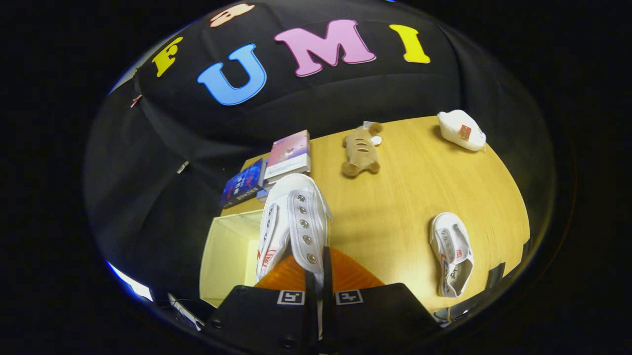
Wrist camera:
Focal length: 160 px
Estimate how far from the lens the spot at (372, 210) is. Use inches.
15.9
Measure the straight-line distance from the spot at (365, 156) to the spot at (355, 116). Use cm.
34.8
